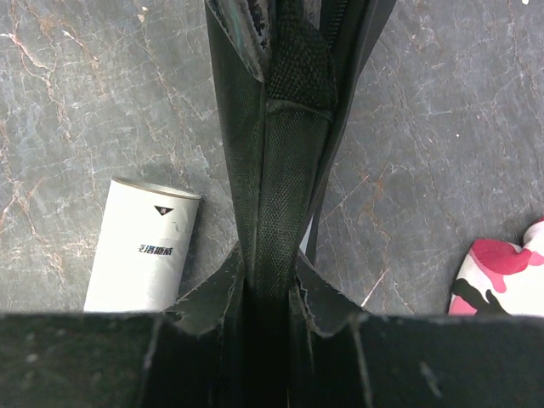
[INFO] pixel column 369, row 107 depth estimate: 32.6 cm.
[INFO] distance between pixel column 515, row 142 and pixel column 436, row 287: 15.6 cm.
[INFO] pixel column 436, row 287 camera depth: 34.9 cm.
[INFO] pixel column 33, row 110 camera range: 29.4 cm.
[INFO] pixel column 515, row 142 camera depth: 34.5 cm.
[INFO] closest to lens, pixel column 254, row 363 or pixel column 25, row 291: Pixel column 254, row 363.
[INFO] depth to pixel column 247, row 117: 9.8 cm.
